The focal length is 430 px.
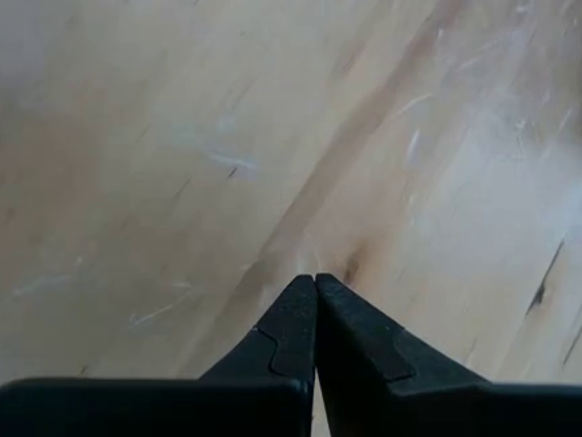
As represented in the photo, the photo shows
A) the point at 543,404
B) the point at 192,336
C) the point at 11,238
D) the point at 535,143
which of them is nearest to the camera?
the point at 543,404

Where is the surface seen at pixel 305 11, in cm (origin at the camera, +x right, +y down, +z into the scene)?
(0.3, -5.4, 11.2)

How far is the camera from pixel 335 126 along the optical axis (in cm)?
12.3

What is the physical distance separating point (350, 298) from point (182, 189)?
0.05 metres

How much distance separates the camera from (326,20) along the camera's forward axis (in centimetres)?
11.7

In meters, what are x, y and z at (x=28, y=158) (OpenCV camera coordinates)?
(-0.052, -0.012, 0.082)

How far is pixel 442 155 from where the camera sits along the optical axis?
0.496 feet

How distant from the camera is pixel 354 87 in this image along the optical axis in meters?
0.12

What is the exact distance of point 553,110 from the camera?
0.612 ft

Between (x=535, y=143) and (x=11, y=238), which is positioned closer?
(x=11, y=238)

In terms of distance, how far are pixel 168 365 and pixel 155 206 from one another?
0.131 ft

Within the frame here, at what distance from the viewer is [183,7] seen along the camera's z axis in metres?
0.10

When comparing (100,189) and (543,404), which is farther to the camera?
(100,189)

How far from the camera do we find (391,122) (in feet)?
0.45

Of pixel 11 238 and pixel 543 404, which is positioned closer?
pixel 543 404

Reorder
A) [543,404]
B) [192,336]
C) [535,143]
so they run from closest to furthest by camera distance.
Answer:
1. [543,404]
2. [192,336]
3. [535,143]

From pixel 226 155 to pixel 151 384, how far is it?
0.253ft

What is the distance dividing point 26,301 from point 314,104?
0.08 metres

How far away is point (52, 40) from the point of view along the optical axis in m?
0.08

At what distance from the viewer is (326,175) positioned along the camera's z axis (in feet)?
0.41

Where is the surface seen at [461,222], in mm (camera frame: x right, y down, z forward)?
(62, 1, 162)

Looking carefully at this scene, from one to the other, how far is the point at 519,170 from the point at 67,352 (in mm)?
172

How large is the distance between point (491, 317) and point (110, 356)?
151 mm
